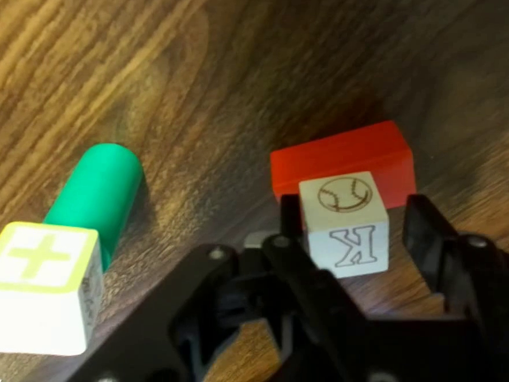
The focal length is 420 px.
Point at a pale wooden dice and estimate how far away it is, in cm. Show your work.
Location: (33, 295)
Opposite edges: (31, 353), (38, 223)
Span in the image = sqrt((38 - 31)^2 + (353 - 223)^2) = 130 px
Actual span: about 4.1 cm
Distance from the camera = focal length * actual span / span in the image = 420 * 4.1 / 130 = 13.2 cm
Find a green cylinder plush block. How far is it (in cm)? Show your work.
Location: (100, 188)
Opposite edges: (67, 181), (128, 218)
Span in the image = sqrt((128 - 67)^2 + (218 - 181)^2) = 71 px
Actual span: about 2.9 cm
Distance from the camera = focal length * actual span / span in the image = 420 * 2.9 / 71 = 17.2 cm
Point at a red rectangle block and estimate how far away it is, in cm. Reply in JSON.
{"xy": [345, 154], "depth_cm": 18.3}
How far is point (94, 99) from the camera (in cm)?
18.2
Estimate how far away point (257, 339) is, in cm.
29.1
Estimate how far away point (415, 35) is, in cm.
17.4
